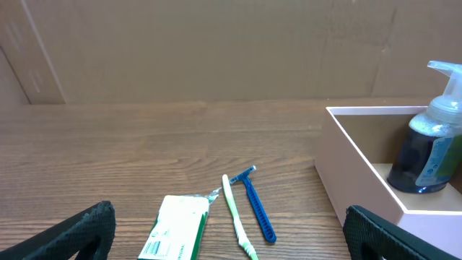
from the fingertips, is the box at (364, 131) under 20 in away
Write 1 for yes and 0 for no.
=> 1
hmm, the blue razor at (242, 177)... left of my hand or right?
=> My answer: right.
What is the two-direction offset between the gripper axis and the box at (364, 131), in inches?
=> The sideways and vertical offset from the gripper's axis to the box at (364, 131) is 7.8 in right and 3.1 in down.
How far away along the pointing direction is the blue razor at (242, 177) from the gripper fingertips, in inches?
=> 8.4 in along the approach axis.
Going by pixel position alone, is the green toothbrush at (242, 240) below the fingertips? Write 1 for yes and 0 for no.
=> 1.
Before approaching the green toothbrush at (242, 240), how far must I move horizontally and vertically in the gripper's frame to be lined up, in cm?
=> The gripper should go 1.3 cm right and 15.0 cm down.
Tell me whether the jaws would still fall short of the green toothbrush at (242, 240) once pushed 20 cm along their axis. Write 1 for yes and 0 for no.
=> 0
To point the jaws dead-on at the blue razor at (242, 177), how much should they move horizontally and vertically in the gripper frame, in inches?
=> In the tool frame, pointing the fingers straight at the blue razor at (242, 177) calls for a shift of 0.7 in right and 5.6 in down.
